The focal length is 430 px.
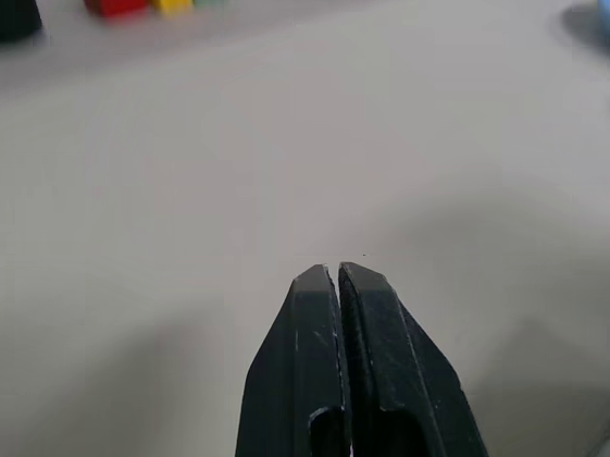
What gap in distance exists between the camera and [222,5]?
420 millimetres

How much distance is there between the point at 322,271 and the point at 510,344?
11.5 cm

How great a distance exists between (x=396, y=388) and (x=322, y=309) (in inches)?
0.74

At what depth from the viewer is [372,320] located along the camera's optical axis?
71 millimetres

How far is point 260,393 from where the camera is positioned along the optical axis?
0.206 ft

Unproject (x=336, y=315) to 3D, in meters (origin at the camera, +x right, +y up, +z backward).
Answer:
(0.005, -0.015, -0.075)

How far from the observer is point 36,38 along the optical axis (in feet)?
1.170

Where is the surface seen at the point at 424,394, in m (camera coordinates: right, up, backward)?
(0.017, -0.023, -0.060)

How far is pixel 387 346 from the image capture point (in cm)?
6.6

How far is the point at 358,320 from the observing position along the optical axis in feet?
0.237

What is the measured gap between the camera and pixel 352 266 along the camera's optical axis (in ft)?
0.288

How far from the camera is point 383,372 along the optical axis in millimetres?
62

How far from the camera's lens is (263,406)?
0.061 meters

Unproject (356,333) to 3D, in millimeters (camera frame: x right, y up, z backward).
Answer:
(8, -17, -71)
